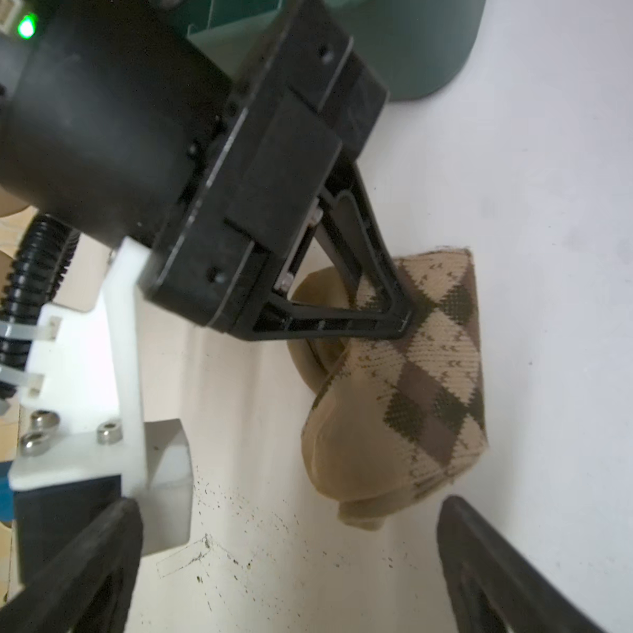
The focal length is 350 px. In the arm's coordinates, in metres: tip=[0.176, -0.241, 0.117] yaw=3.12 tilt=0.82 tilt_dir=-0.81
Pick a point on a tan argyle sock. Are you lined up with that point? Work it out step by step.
Tan argyle sock: at (395, 423)
Spot straight below the gripper: (362, 471)
Error right in the image: about 0.011 m
Error up in the image: about 0.016 m
Image right, in the arm's axes = (cos(yaw), sin(yaw)) = (cos(3.12), sin(3.12)) = (-1.000, 0.022)
Image up, in the arm's axes = (-sin(yaw), cos(yaw)) = (-0.022, -1.000)
Move = error right * image right + error up * image up = 0.011 * (-1.000, 0.022) + 0.016 * (-0.022, -1.000) = (-0.011, -0.016) m
New position = tip + move = (0.176, -0.241) + (-0.011, -0.016) = (0.165, -0.257) m
Length of the move = sqrt((-0.011)^2 + (-0.016)^2) = 0.019 m
Lined up (within 0.02 m)? 0.019 < 0.02, so yes
